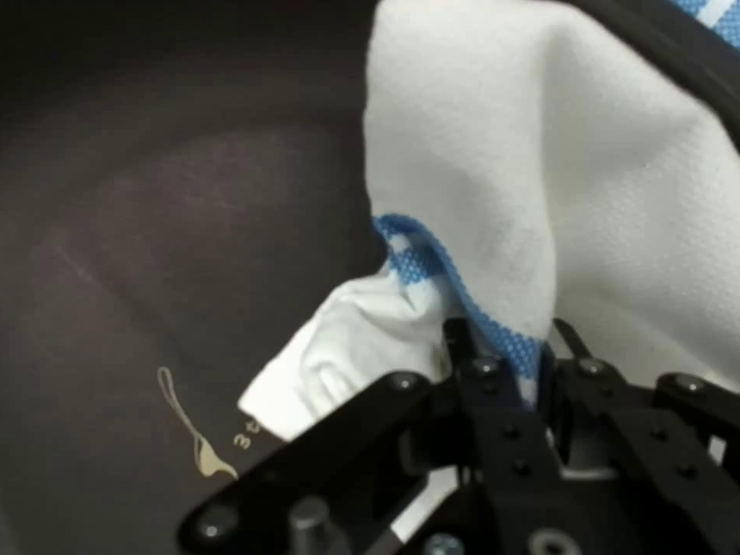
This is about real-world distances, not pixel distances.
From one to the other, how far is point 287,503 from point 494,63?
0.355 ft

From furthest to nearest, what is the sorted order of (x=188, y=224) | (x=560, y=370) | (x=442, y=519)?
(x=188, y=224) → (x=560, y=370) → (x=442, y=519)

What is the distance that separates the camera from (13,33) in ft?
0.459

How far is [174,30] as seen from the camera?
0.485 feet

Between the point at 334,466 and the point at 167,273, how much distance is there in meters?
0.110

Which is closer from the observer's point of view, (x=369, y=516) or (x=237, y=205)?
(x=369, y=516)

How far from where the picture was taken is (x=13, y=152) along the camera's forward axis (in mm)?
168

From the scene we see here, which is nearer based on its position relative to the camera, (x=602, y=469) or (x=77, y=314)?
(x=602, y=469)

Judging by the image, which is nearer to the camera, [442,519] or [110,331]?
[442,519]

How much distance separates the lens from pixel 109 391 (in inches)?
7.69

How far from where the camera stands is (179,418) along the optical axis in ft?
0.644

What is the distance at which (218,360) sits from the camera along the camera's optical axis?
0.189 m

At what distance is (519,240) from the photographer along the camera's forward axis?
0.488ft

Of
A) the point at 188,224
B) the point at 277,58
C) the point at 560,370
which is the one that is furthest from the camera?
the point at 188,224

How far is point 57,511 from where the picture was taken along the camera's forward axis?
20.8cm

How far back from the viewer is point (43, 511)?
208 mm

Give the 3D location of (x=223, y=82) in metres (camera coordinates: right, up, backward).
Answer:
(-0.040, 0.054, -0.159)

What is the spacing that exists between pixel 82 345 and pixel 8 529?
0.079 meters

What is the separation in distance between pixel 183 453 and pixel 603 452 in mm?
147

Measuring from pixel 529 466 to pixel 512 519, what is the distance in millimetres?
14

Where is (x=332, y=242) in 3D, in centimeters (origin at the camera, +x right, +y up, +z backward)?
(-1.1, 1.1, -17.5)

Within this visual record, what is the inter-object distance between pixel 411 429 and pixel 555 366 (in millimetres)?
44

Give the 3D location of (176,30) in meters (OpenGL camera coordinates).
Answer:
(-0.049, 0.063, -0.148)
